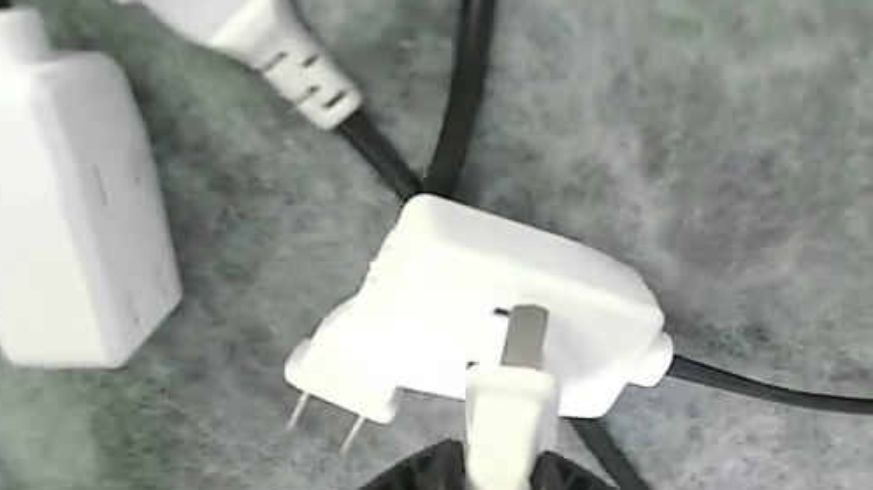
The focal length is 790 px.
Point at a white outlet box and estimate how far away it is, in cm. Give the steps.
Location: (62, 188)
Edges: (78, 51), (78, 367)
Size in the image = 367 - 51 = 316 px
Physical size ~ 5.2 cm
Distance = focal length * physical size / size in the image = 790 * 5.2 / 316 = 13.0 cm
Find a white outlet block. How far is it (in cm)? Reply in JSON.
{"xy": [485, 320], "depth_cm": 13.6}
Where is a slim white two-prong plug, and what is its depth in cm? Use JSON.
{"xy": [497, 453], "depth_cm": 12.9}
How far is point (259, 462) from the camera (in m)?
0.184
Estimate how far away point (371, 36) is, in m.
0.136
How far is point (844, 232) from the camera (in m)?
0.153
